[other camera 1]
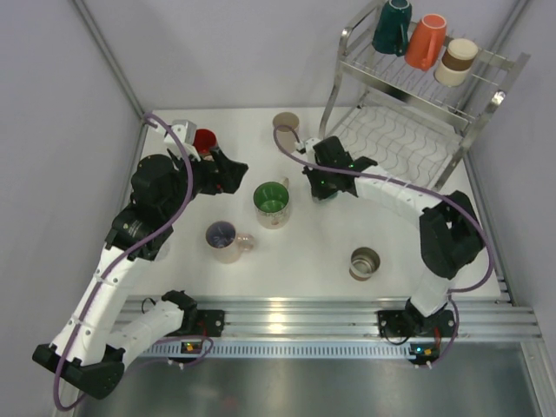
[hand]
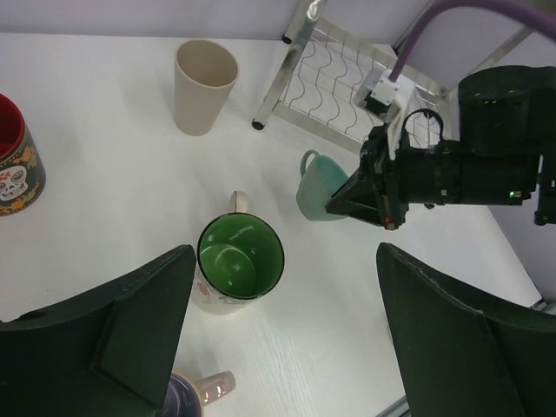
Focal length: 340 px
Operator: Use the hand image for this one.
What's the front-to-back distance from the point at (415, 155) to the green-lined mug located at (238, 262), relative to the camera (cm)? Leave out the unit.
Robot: 15.4
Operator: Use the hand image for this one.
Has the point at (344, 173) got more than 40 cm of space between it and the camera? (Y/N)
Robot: Y
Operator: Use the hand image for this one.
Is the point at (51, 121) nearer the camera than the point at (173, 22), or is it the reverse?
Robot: point at (51, 121)
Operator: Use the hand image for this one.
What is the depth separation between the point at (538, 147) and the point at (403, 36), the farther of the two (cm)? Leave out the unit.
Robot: 62.6
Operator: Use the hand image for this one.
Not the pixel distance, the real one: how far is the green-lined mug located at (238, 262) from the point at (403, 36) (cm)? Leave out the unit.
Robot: 76.7
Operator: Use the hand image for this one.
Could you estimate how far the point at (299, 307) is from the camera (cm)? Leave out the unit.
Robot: 49.6
